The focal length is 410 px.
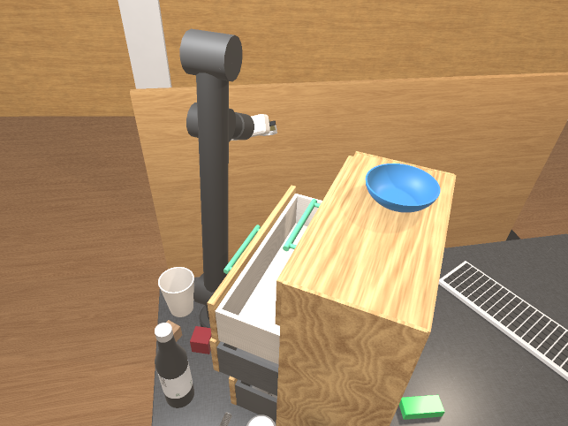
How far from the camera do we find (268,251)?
828 mm

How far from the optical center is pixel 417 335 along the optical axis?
0.497 m

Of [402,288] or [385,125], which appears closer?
[402,288]

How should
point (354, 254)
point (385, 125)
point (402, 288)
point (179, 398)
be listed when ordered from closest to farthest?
point (402, 288)
point (354, 254)
point (179, 398)
point (385, 125)

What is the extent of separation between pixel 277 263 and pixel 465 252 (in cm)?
67.6

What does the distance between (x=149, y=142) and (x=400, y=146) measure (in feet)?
2.371

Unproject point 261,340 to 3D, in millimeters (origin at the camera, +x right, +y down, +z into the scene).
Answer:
(-36, 208, 664)

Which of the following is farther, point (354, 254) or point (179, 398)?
point (179, 398)

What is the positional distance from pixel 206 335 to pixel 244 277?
28.1 centimetres

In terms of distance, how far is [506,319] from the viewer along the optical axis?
102.4cm

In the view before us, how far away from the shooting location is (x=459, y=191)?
140.0 centimetres

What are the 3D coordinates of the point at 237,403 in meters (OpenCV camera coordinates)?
(-0.097, 0.394, 0.844)

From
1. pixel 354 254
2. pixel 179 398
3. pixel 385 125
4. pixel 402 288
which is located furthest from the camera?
pixel 385 125

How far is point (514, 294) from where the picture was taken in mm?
1092

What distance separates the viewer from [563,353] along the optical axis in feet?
3.129

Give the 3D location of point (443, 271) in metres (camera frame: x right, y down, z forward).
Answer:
(0.456, 0.169, 1.168)

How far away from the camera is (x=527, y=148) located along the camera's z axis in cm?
133.3

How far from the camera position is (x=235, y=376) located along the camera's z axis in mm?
774

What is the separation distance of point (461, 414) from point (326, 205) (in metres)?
0.560

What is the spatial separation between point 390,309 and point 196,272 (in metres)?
1.002

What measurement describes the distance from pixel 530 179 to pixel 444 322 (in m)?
0.722

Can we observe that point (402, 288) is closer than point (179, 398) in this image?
Yes

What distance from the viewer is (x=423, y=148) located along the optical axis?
49.44 inches
